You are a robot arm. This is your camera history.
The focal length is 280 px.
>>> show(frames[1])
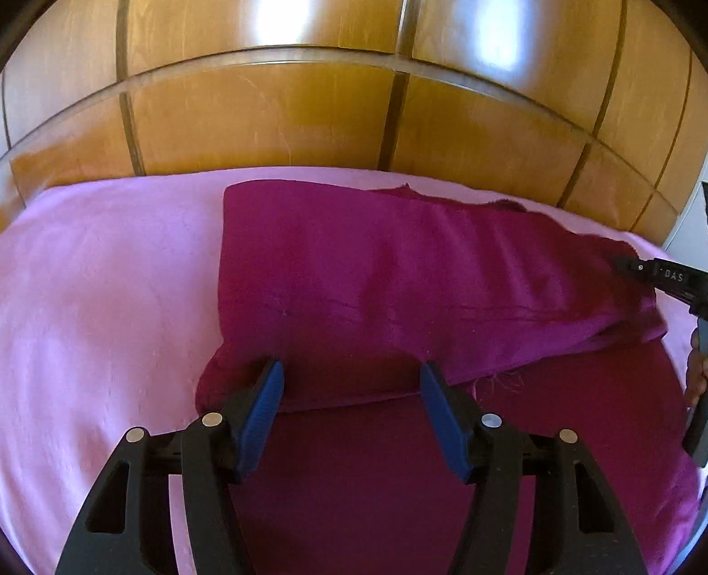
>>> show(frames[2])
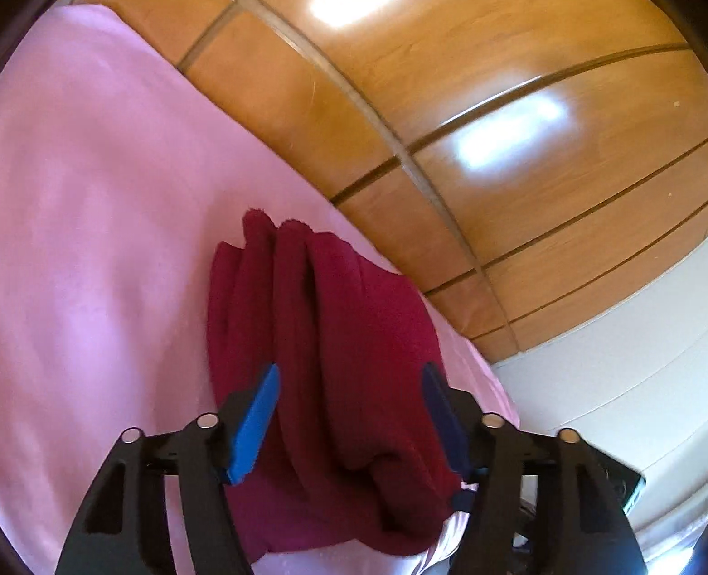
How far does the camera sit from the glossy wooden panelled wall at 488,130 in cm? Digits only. 41.5
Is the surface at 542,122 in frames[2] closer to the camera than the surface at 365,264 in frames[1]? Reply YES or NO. NO
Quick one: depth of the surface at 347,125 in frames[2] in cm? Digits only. 40.4
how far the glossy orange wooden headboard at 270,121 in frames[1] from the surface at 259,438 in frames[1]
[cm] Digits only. 36.3
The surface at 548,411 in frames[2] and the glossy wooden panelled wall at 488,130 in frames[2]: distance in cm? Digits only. 112.5
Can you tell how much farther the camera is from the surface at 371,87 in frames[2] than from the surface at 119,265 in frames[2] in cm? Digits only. 21.5
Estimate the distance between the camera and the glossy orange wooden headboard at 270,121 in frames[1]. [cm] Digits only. 30.9
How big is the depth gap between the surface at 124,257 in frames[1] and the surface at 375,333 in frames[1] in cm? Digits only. 4.7
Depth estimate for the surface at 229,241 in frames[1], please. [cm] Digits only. 15.5
